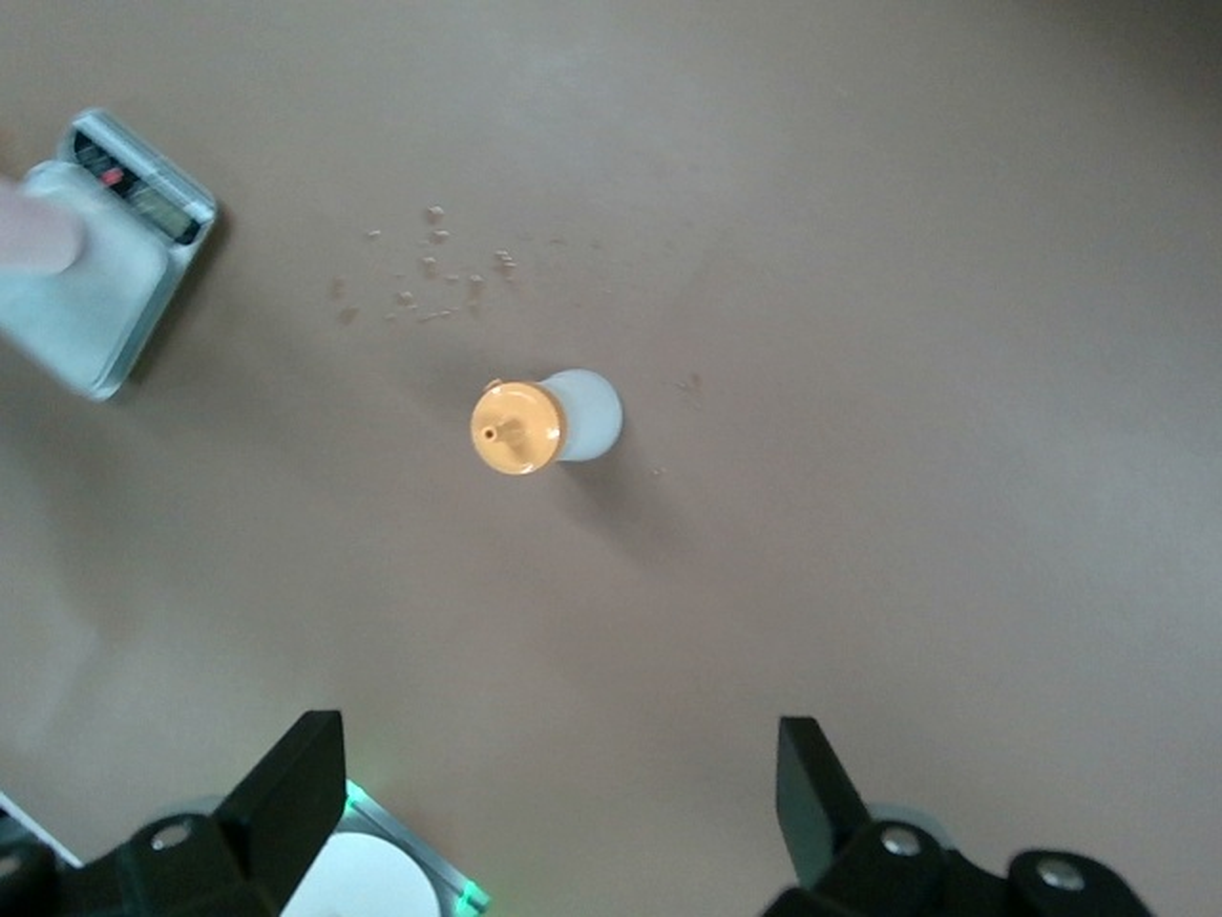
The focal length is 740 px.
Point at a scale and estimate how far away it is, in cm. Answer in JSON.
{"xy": [83, 319], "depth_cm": 60.6}
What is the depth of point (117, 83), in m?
0.616
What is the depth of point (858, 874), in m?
0.097
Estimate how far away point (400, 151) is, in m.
0.580
